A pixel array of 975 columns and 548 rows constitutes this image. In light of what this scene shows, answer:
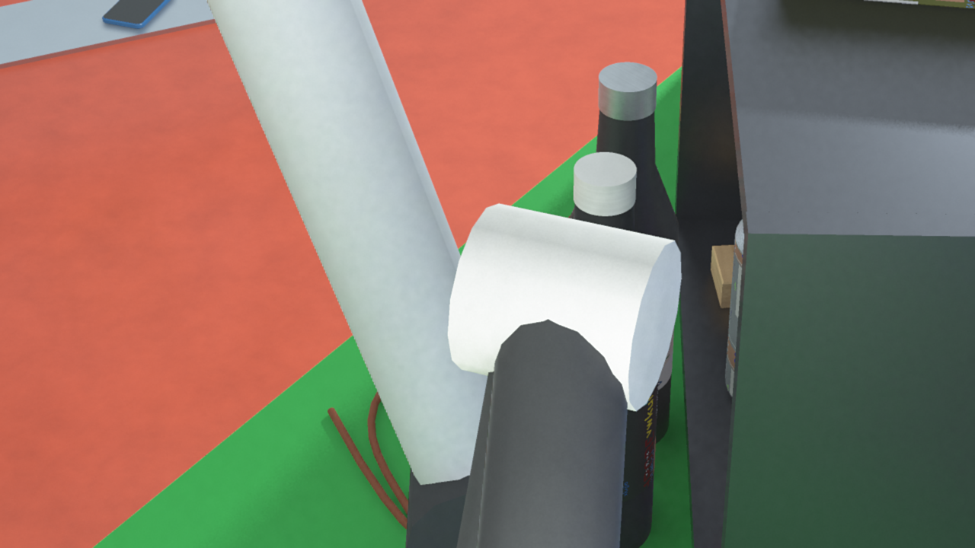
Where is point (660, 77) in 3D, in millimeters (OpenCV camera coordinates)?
(253, -287, 2986)

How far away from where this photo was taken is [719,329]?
4.040ft

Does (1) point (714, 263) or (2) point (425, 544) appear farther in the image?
(1) point (714, 263)

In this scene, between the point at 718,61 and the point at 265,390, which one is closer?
the point at 718,61

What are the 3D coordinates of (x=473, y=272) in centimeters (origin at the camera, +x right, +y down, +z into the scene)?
(-0.5, 0.0, 67.0)

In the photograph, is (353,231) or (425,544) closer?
(353,231)

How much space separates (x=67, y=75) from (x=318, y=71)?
230.3 centimetres

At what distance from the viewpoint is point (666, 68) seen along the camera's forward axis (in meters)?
3.005

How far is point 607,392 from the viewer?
2.146ft

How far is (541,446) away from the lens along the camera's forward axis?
63.7cm

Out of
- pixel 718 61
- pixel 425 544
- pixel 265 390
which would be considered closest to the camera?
pixel 425 544

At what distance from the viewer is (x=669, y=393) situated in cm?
116.6

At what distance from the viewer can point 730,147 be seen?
129.1 centimetres

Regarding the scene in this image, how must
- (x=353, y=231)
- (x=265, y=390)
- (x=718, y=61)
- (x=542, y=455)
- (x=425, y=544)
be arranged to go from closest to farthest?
(x=542, y=455)
(x=353, y=231)
(x=425, y=544)
(x=718, y=61)
(x=265, y=390)

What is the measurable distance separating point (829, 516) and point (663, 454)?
0.320 meters

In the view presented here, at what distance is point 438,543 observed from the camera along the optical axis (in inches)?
36.09

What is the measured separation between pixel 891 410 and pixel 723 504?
1.006 ft

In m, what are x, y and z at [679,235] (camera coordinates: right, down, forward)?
(0.123, -0.025, 1.311)

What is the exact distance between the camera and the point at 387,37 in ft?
10.139

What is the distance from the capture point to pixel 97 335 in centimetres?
251.0

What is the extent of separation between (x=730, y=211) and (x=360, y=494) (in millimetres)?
333

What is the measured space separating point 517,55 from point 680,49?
0.798ft

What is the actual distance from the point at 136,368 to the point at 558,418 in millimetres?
1869
